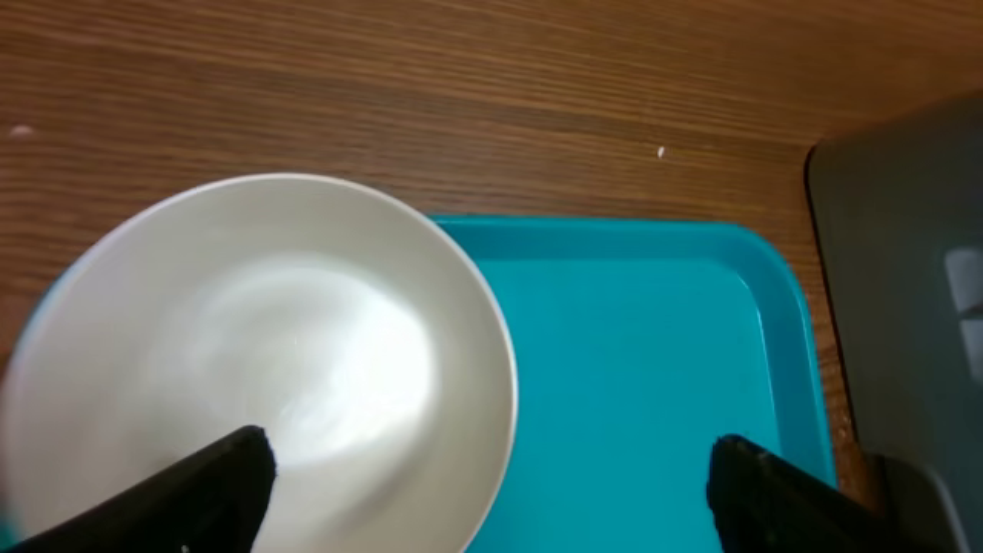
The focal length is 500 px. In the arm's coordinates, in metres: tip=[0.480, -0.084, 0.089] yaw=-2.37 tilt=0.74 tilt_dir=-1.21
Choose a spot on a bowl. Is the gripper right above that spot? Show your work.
Bowl: at (278, 306)
Spot straight below the gripper: (410, 424)
Gap right in the image ≈ -0.044 m
Gap up in the image ≈ 0.037 m
Image right, in the arm's axes = (cos(yaw), sin(yaw)) = (cos(-2.37), sin(-2.37)) = (-0.717, -0.697)
Image up, in the arm's axes = (-sin(yaw), cos(yaw)) = (0.697, -0.717)
Move = gap right × image right + gap up × image up = -0.044 × (-0.717, -0.697) + 0.037 × (0.697, -0.717) = (0.057, 0.004) m
Target = tip + move = (0.480, -0.084) + (0.057, 0.004) = (0.537, -0.080) m
Distance to move = √(0.057² + 0.004²) = 0.057 m
Lined up (within 0.02 m)? 0.057 ≥ 0.02, so no
